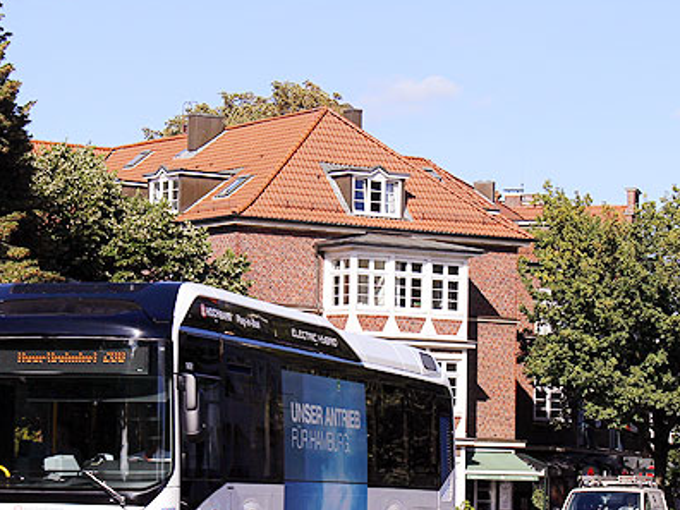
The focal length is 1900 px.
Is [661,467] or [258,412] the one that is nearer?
[258,412]

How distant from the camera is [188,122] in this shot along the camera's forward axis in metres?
79.2

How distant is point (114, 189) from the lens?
5629 centimetres

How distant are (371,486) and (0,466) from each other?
24.4 feet

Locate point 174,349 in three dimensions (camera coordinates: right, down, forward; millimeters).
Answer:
(-1663, 947, 19069)

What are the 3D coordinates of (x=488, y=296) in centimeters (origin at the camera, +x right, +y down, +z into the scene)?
(589, 163, 7544)

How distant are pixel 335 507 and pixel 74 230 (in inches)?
1254

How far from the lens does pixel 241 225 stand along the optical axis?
2702 inches

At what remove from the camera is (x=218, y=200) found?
71215mm

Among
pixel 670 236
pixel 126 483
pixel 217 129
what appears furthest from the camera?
pixel 217 129

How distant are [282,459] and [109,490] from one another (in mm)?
3786

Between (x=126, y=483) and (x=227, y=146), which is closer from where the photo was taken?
(x=126, y=483)

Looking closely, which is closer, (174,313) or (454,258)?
(174,313)

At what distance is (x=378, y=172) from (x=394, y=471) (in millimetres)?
46087

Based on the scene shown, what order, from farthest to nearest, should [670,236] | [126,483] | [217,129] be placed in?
[217,129], [670,236], [126,483]

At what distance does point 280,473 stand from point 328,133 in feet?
174

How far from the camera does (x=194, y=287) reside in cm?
1993

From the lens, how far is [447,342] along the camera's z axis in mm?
70756

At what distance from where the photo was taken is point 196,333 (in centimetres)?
1962

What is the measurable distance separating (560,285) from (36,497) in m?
53.4

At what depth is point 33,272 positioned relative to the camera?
46.0 metres

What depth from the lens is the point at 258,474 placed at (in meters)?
21.4

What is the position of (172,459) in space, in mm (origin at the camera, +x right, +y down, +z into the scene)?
(-1665, 2031, 18862)
